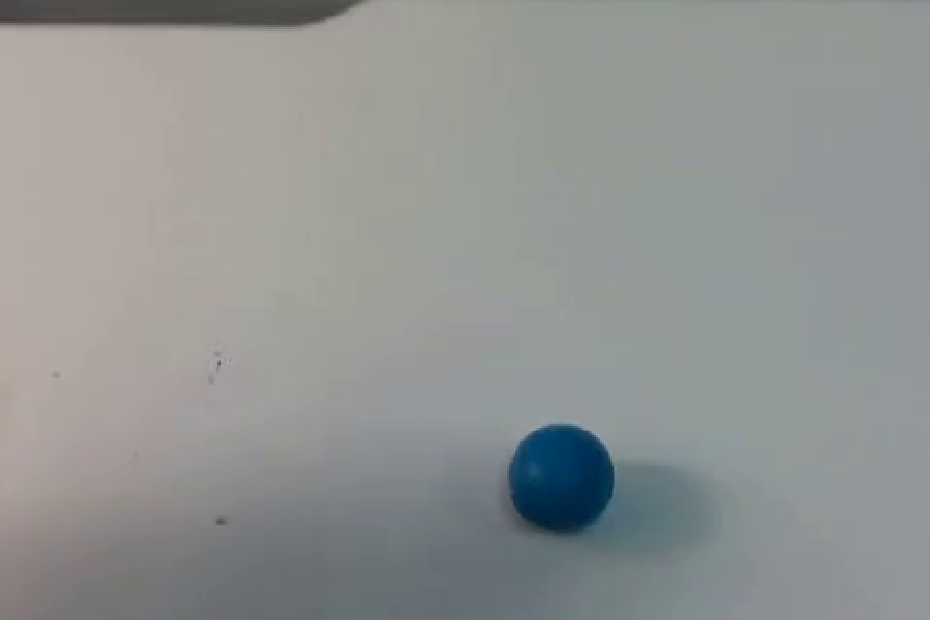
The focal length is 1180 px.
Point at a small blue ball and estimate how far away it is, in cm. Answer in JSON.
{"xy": [562, 475], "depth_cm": 43.7}
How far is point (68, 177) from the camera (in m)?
0.550
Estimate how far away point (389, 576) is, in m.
0.457
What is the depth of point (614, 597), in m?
0.455
